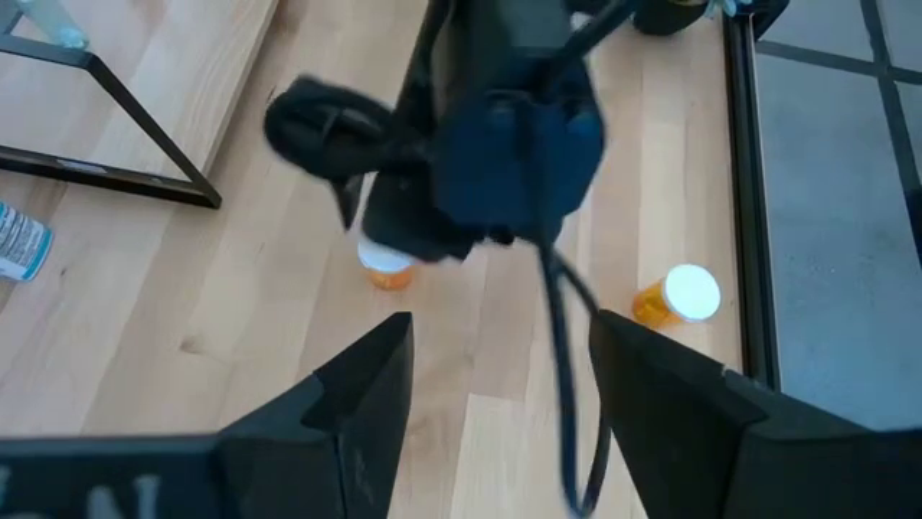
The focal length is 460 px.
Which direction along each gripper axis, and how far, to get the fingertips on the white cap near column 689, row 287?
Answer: Right 16.9 cm; down 9.6 cm; forward 23.7 cm.
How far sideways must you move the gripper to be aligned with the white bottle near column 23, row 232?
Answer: Left 35.3 cm.
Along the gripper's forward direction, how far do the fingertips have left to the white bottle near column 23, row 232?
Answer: 24.4 cm.
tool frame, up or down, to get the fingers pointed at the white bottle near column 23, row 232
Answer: Down.
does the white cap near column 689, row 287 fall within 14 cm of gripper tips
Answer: No.
